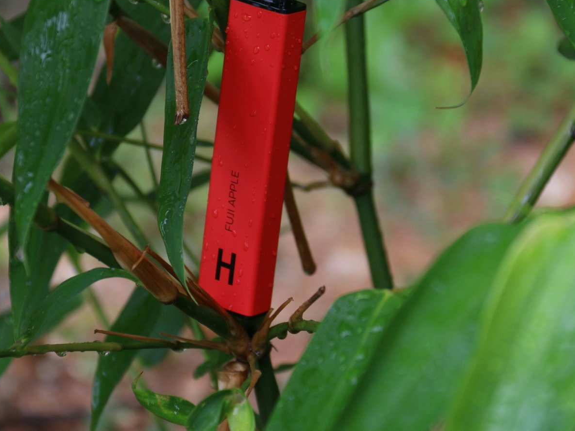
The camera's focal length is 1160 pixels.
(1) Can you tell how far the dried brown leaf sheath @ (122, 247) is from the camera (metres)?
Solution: ~0.350 m
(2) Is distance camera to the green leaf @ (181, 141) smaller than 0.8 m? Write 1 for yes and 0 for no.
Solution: 1
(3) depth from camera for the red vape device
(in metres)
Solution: ~0.346 m
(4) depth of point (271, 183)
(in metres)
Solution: ~0.349 m
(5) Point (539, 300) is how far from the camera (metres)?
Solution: ~0.259 m
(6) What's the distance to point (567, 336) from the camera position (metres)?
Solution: ~0.259 m
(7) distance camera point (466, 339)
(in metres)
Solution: ~0.274 m
